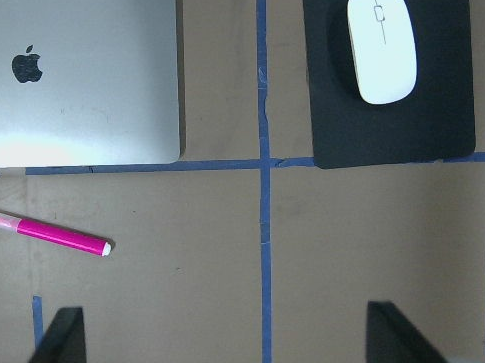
[INFO] gripper-frame in-plane TCP move to the mouse: 170 mm to the right, then 140 mm up.
[INFO] the mouse approach depth from fingertips: 301 mm.
[INFO] sideways move to the pen: 179 mm to the left.
[INFO] the pen range from camera: 487 mm.
